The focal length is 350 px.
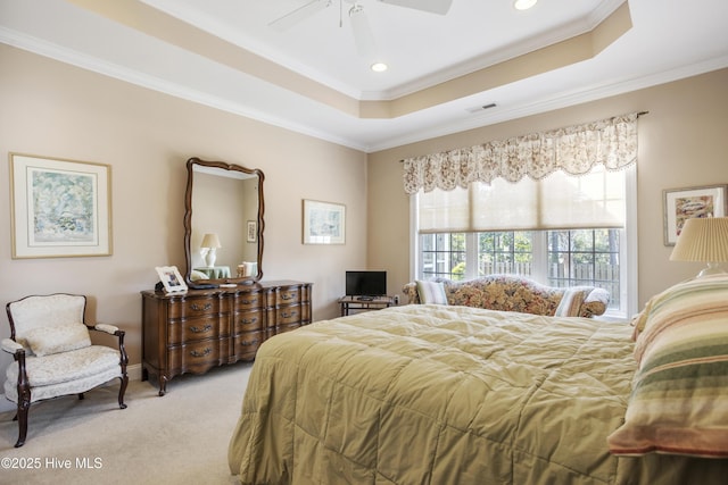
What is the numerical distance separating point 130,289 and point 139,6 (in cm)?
238

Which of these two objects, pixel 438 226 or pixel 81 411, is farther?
pixel 438 226

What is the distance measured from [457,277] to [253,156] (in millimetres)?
3035

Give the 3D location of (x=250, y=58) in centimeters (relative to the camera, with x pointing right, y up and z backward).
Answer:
(-107, 174, -332)

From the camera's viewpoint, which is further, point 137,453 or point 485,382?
point 137,453

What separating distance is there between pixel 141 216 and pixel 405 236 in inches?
129

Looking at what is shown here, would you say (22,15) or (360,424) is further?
(22,15)

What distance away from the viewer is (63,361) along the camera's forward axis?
2.52 meters

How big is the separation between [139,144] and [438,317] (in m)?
3.18

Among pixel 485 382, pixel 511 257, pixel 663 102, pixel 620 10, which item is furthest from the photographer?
pixel 511 257

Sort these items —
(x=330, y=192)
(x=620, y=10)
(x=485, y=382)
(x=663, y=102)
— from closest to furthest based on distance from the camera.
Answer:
(x=485, y=382), (x=620, y=10), (x=663, y=102), (x=330, y=192)

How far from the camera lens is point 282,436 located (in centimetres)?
165

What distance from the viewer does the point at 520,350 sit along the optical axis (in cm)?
163

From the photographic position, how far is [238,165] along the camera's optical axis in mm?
4066

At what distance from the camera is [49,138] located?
2893mm

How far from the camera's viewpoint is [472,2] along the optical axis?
2742mm

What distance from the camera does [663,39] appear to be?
2.72 meters

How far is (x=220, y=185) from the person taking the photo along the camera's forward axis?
3.88 metres

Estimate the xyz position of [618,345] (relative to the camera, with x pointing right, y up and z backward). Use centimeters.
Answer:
(119, -48, -164)

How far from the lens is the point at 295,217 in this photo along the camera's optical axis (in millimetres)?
4660

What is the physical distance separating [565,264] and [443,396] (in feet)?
11.0

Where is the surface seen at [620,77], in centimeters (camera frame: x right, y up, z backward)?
(245, 158, -336)

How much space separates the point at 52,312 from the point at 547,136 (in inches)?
195
